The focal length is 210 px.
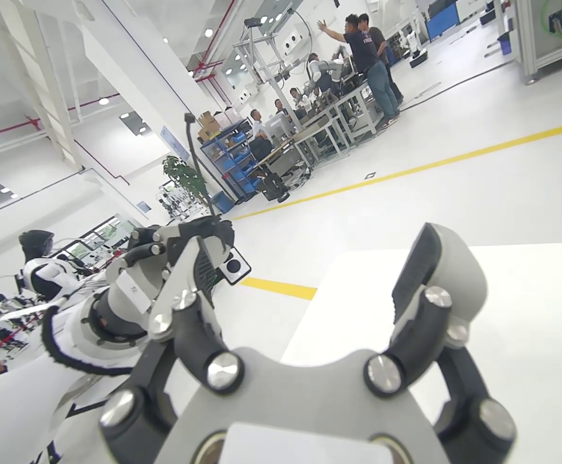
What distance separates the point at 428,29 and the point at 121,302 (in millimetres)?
7501

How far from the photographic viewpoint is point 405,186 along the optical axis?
1.829m

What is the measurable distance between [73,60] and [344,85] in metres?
5.631

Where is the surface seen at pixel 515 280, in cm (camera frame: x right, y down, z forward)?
(35.3, 7.2, 27.8)

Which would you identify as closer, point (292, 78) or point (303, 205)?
point (303, 205)

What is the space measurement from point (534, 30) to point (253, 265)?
3.519 meters

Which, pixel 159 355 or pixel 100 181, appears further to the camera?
pixel 100 181

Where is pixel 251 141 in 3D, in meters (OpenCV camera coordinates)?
(-0.583, -1.948, 4.515)

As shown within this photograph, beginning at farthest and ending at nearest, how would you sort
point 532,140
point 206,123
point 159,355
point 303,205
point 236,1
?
point 236,1 > point 206,123 > point 303,205 > point 532,140 > point 159,355

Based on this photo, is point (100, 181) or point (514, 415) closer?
point (514, 415)

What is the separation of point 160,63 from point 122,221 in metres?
3.980

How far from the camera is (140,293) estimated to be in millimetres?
201

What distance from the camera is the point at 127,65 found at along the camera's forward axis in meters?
4.270

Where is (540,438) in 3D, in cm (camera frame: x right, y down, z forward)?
(24.7, 19.7, 17.7)

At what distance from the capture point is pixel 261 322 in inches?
64.32

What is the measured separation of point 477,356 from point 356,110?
425.2 centimetres

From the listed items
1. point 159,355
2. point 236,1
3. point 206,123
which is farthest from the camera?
point 236,1

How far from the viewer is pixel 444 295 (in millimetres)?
67

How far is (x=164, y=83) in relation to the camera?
4.580 metres

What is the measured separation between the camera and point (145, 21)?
14.397ft

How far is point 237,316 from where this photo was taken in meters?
1.887

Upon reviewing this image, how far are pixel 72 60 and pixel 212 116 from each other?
300.4cm

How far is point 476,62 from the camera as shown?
2996mm
